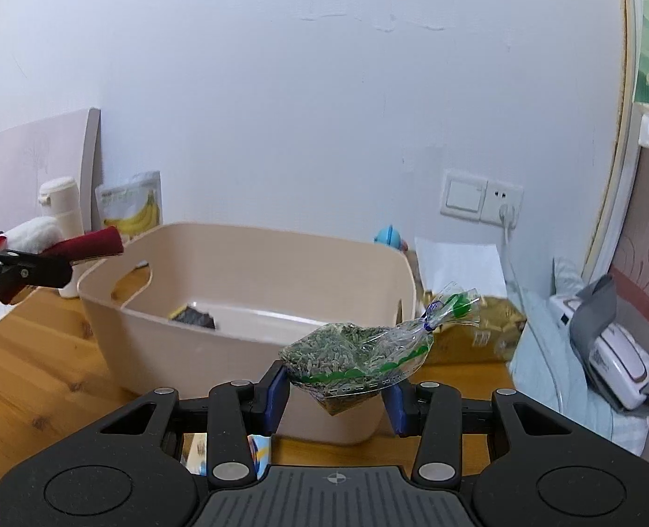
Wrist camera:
<question>Depth estimate for pixel column 429, row 373, please.</question>
<answer>Around 36.5 centimeters.</answer>
<question>When you look at this photo, can you tell me which of the two, pixel column 217, row 219 or pixel column 364, row 359, is positioned farther away from the camera that took it?</question>
<answer>Pixel column 217, row 219.</answer>
<question>Which is at less depth: pixel column 442, row 4 or pixel column 475, row 227?</question>
<answer>Pixel column 442, row 4.</answer>
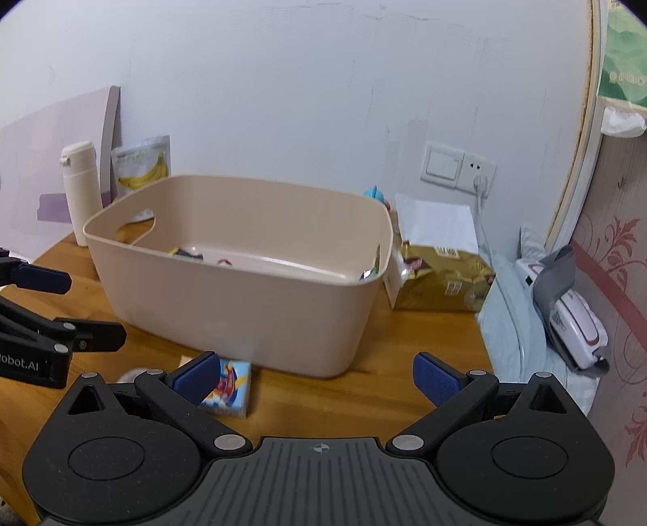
<question>Depth estimate for pixel column 524, row 141, please.</question>
<answer>Around 51.3 centimeters.</answer>
<question>When you look at this photo, can you tell me which of the two, pixel column 425, row 213 or pixel column 260, row 172, is positioned farther away from the camera that took it?</question>
<answer>Pixel column 260, row 172.</answer>
<question>Which is at less depth: pixel column 71, row 247 or pixel column 401, row 146?</question>
<answer>Pixel column 71, row 247.</answer>
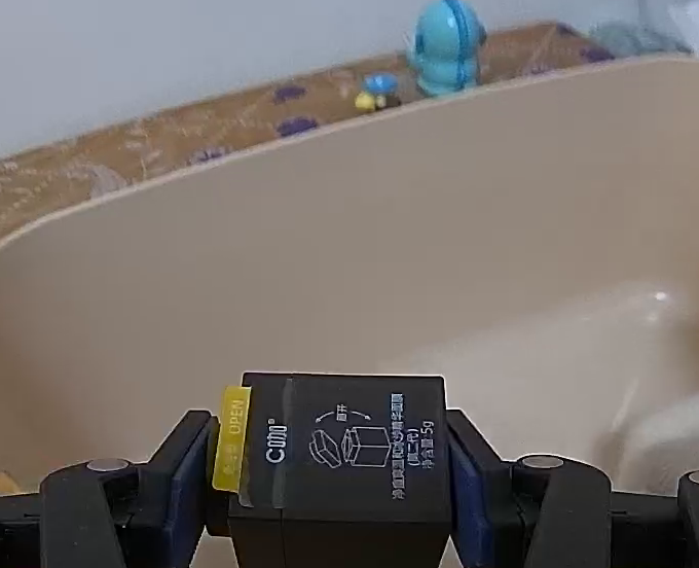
<question>Depth estimate for pixel column 171, row 357, please.</question>
<answer>Around 26.1 centimeters.</answer>
<question>When you look at this photo, can you tell me which of the two, pixel column 399, row 490 or pixel column 277, row 7, is positioned farther away from the camera that took it?</question>
<answer>Pixel column 277, row 7.</answer>
<question>Which is at less depth: pixel column 490, row 144 or pixel column 477, row 462?</question>
<answer>Pixel column 477, row 462.</answer>
